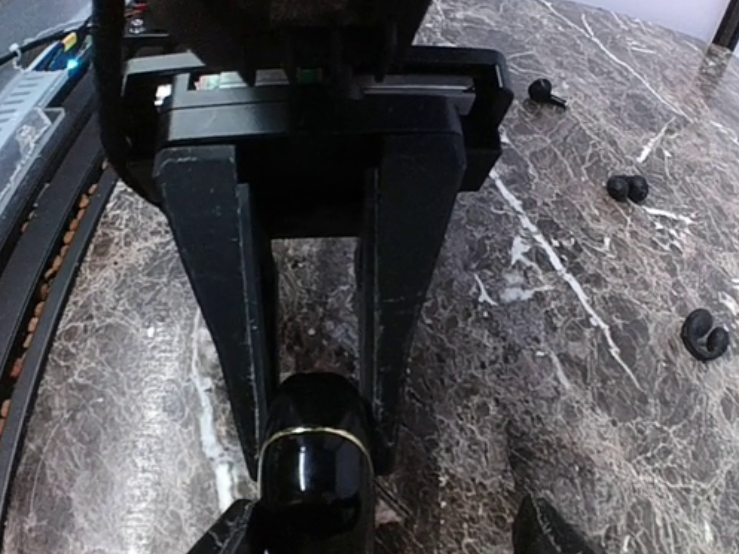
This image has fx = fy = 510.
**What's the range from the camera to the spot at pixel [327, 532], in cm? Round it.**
The camera is 8 cm from the spot at pixel [327, 532].

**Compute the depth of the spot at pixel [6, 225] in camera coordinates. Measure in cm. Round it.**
Around 21 cm.

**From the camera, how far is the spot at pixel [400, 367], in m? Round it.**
It's about 0.11 m away.

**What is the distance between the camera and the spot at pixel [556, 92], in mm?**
Looks like 357 mm.

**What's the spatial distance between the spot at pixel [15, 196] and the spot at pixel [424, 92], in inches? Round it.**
They're about 9 in apart.

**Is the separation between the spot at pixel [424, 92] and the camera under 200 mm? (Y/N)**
Y.

